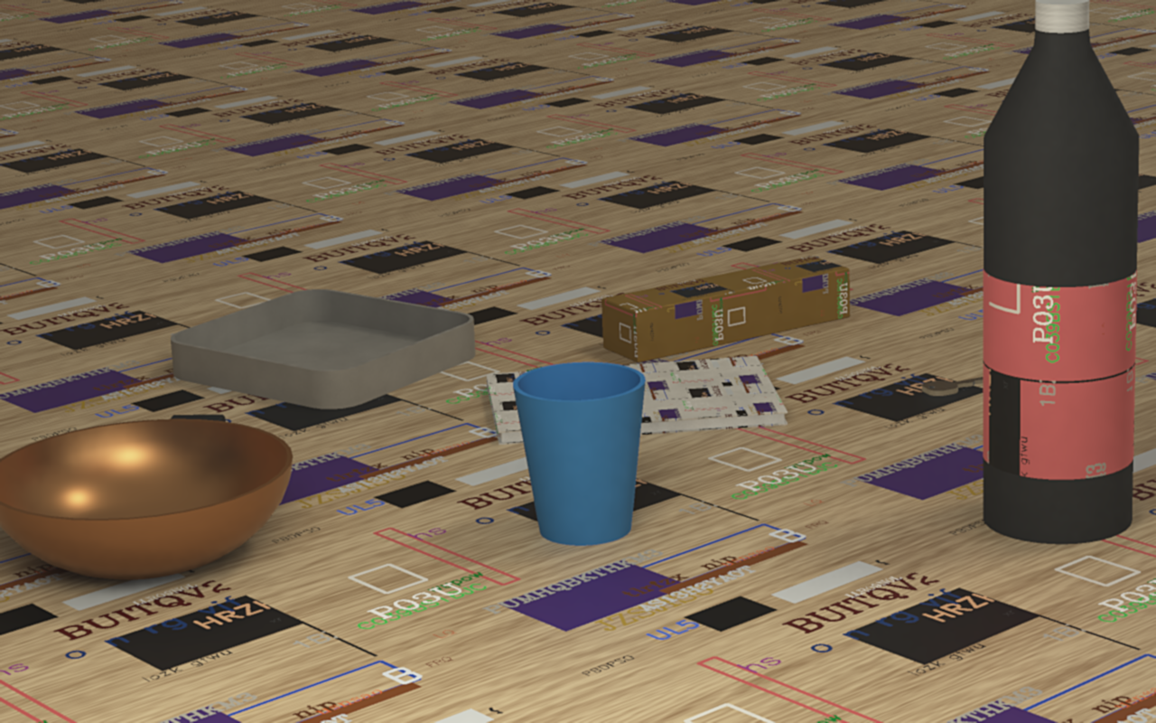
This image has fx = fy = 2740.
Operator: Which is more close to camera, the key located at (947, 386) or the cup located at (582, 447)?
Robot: the cup
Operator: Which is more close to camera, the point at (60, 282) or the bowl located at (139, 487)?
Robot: the bowl located at (139, 487)
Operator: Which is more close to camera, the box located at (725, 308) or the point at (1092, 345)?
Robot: the point at (1092, 345)
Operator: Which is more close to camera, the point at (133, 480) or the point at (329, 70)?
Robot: the point at (133, 480)
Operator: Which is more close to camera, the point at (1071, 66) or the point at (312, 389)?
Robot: the point at (1071, 66)
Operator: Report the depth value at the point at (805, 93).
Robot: around 288cm
